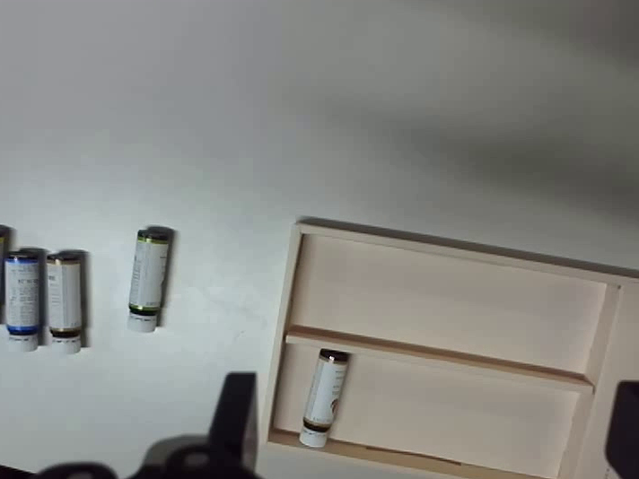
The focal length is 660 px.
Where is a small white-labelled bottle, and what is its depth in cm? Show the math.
Pixel: (320, 411)
Edge pixels: (312, 447), (335, 351)
Span in the image = √((335 - 312)² + (447 - 351)²) = 99 px
Actual span ≈ 8.2 cm
Distance = focal length × actual span / span in the image = 660 × 8.2 / 99 = 54.7 cm
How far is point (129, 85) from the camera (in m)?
0.495
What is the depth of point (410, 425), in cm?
54.1
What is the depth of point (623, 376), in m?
0.512
